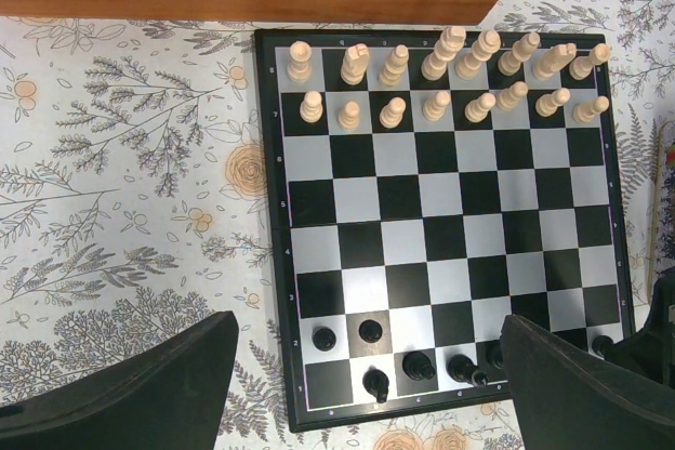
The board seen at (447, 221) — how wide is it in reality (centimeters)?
27.7 cm

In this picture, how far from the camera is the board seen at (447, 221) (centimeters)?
34.6 cm

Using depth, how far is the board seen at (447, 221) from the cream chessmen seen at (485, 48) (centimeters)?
12.0 cm

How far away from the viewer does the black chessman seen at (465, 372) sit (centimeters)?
32.5 cm

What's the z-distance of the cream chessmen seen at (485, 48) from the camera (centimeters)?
31.0 cm

